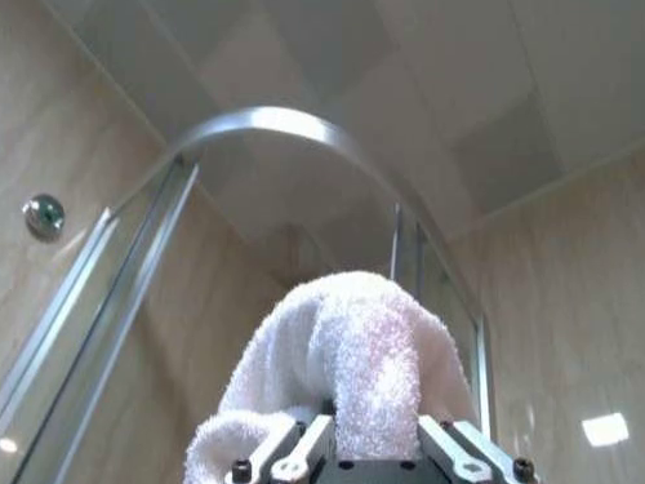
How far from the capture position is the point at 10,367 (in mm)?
1074

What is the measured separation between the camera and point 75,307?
119.8cm

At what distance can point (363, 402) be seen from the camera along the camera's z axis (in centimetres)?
17.9

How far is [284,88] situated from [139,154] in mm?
563

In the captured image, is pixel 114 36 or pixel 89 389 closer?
pixel 89 389

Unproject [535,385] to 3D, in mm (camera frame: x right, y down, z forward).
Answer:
(582, 292, 1101)

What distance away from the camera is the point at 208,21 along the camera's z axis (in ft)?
4.223

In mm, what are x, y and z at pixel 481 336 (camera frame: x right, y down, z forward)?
(481, 212, 1235)

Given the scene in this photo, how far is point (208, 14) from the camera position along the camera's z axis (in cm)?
127.6

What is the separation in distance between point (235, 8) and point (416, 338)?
1.202 meters

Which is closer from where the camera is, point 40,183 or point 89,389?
point 89,389

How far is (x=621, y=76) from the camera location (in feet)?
3.696

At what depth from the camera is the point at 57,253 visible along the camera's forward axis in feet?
4.048

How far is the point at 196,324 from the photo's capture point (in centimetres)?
142.9

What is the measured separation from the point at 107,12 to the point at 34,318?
706 millimetres

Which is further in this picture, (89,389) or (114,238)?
(114,238)

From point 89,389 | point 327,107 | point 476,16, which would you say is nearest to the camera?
point 89,389

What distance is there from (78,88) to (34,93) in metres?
0.137

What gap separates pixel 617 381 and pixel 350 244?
92.0cm

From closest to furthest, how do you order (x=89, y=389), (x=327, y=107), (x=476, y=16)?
(x=89, y=389) → (x=476, y=16) → (x=327, y=107)

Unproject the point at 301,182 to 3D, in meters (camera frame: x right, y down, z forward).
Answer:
(-0.070, -0.154, 1.495)

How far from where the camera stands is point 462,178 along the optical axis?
4.648 ft

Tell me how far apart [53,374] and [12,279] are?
0.220 meters
